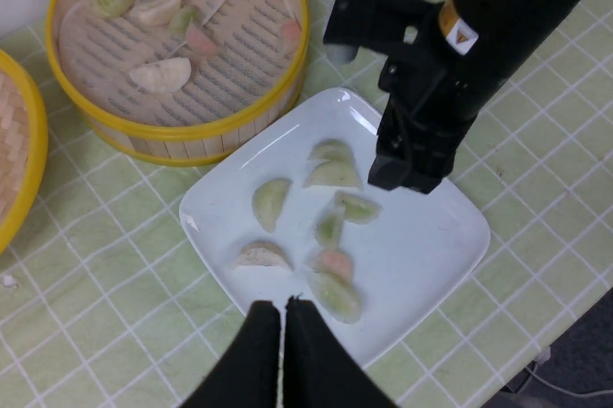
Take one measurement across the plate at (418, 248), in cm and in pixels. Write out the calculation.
True size ≈ 23.6 cm
Edge pixels: (247, 142), (418, 323)
Size in the image = √((418 - 247)² + (323 - 142)²) = 249 px
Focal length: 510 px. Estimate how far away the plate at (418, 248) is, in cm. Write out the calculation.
Distance from the camera = focal length · true size / size in the image = 510 · 23.6 / 249 = 48.3 cm
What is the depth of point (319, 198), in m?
0.510
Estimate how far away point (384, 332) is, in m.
0.468
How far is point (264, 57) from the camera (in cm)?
52.9
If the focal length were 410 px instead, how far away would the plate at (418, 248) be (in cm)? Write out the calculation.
Distance from the camera = focal length · true size / size in the image = 410 · 23.6 / 249 = 38.9 cm
